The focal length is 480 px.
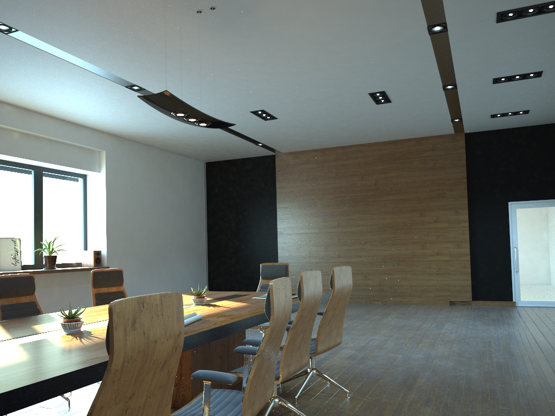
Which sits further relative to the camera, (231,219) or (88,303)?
(231,219)

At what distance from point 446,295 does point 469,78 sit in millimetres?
5008

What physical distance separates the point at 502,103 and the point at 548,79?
1154mm

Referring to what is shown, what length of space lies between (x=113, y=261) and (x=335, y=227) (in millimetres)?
5028

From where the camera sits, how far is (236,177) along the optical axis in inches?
495

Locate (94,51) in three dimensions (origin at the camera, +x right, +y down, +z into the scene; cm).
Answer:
(-218, -214, 573)

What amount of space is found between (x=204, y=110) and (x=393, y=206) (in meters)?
4.90

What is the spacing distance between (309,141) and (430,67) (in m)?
4.44

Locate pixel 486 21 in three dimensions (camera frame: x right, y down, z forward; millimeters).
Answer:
(2284, -2278, 5248)

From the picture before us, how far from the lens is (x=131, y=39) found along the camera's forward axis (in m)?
5.45

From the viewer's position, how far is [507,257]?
9996mm

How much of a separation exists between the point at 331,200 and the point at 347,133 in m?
1.86

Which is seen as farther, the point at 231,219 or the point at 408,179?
the point at 231,219

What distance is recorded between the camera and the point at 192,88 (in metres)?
7.12

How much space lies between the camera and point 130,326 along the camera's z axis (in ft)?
5.45

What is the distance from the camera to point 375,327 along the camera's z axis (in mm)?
7676

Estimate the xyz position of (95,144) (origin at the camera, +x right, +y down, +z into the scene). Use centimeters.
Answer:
(-353, -166, 929)

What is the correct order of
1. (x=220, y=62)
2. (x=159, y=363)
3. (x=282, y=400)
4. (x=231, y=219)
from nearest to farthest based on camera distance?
(x=159, y=363) < (x=282, y=400) < (x=220, y=62) < (x=231, y=219)

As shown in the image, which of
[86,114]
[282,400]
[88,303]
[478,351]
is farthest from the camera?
[88,303]

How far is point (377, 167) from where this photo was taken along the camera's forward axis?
11.0 m

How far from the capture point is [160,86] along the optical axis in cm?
702

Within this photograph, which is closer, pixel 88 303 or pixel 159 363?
pixel 159 363

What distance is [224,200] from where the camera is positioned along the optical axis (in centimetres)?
1269
